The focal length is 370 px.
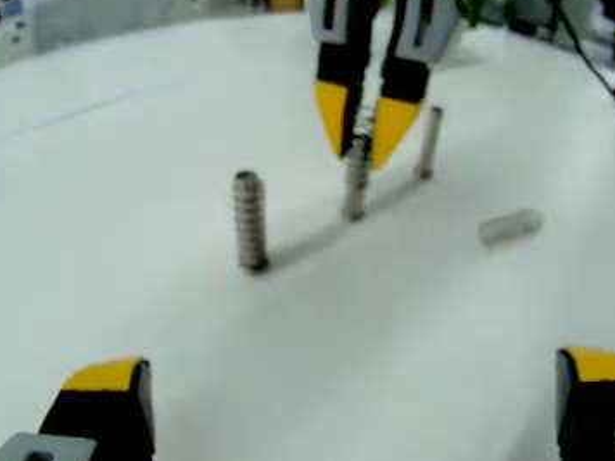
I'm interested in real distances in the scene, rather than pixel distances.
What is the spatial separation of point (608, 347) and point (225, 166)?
0.972 feet

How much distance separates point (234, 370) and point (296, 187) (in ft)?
0.49

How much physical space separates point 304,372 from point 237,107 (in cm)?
31.3

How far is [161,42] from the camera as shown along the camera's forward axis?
27.69 inches

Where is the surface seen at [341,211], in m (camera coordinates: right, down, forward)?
(0.022, -0.013, 0.245)

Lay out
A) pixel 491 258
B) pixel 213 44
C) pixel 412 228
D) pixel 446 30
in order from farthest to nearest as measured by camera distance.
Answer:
pixel 213 44 → pixel 412 228 → pixel 491 258 → pixel 446 30

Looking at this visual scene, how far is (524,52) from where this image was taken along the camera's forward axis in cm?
94.2

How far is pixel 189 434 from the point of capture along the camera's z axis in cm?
12.8

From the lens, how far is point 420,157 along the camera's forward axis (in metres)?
0.28

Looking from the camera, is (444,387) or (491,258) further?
(491,258)

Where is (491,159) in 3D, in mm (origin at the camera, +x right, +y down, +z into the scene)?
(175, -65, 315)

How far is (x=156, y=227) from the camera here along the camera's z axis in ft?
0.74

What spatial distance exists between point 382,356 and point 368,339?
0.037 ft

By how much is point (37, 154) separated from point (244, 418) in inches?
13.11

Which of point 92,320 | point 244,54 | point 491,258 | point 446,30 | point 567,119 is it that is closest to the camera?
point 446,30

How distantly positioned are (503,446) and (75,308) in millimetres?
217

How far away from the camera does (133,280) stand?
0.620 ft

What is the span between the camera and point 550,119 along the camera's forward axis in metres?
0.42

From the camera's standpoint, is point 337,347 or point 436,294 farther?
point 436,294

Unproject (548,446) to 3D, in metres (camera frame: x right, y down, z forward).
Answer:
(0.100, 0.099, 0.115)

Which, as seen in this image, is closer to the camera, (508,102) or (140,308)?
(140,308)

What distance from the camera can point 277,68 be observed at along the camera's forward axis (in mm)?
522

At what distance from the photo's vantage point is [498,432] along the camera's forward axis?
125 mm
